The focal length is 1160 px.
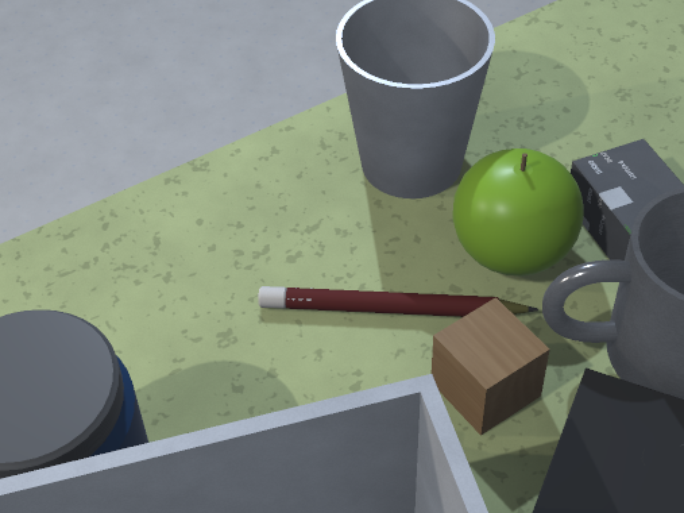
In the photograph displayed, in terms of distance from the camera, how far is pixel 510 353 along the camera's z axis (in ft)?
1.744

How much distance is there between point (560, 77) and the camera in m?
0.714

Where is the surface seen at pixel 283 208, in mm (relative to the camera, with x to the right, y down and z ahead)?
(-32, -27, 647)

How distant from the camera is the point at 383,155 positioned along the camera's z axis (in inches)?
24.56

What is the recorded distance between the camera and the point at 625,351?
55.2 cm

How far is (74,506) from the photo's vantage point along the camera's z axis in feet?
1.355

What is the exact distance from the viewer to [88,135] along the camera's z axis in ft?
5.633

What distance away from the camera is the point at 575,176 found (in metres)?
0.623

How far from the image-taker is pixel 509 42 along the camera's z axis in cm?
73.7

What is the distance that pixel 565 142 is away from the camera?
0.676 metres

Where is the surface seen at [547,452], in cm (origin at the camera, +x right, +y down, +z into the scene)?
(9.5, 9.1, 54.0)

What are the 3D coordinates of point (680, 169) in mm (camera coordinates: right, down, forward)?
(191, -49, 659)
